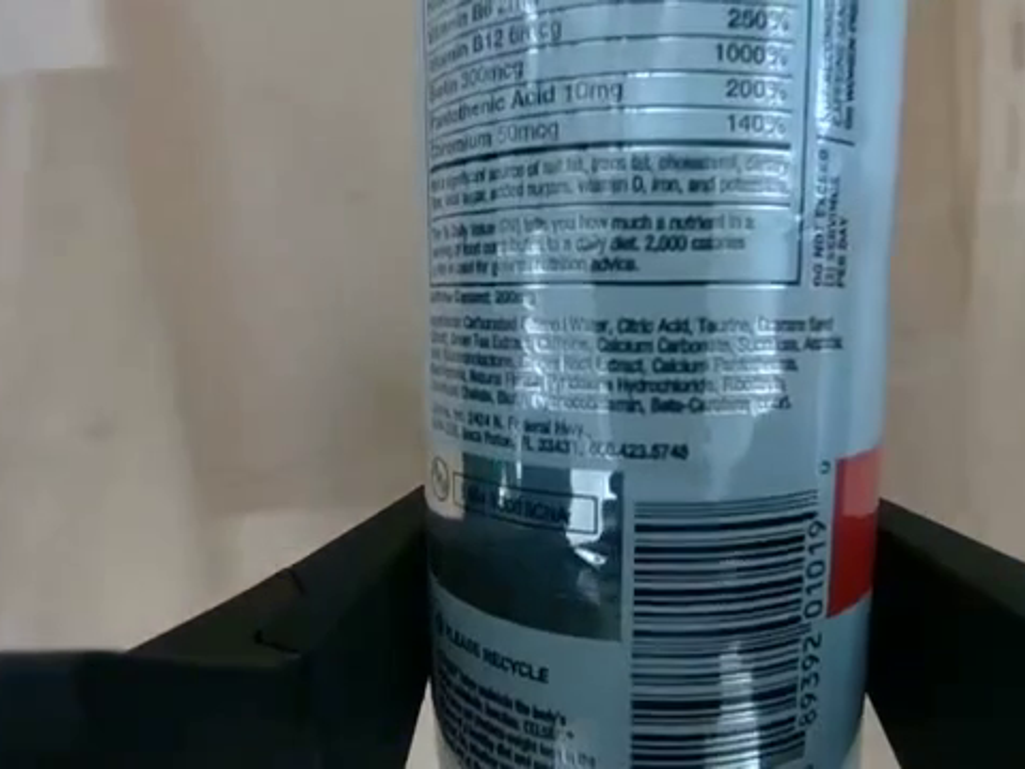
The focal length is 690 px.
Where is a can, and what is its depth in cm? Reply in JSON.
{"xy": [660, 131], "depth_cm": 6.3}
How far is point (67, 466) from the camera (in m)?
0.120
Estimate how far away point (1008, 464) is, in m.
0.118
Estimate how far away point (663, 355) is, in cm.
6.4
